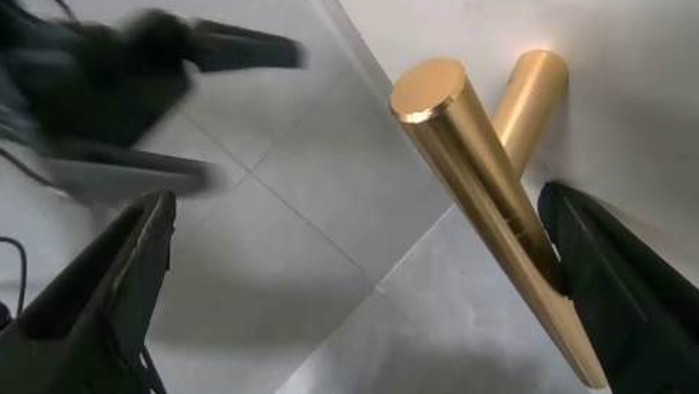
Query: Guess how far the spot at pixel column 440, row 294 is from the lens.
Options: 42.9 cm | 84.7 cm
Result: 84.7 cm
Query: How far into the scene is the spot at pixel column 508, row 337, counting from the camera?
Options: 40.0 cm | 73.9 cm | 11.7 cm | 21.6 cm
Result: 73.9 cm
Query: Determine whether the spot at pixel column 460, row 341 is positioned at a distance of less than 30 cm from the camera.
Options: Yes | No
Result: No
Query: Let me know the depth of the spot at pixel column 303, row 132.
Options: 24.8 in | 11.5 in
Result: 24.8 in
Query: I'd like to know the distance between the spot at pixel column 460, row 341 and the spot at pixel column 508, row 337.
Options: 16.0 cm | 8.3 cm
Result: 8.3 cm
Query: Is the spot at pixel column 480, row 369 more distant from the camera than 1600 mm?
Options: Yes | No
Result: No
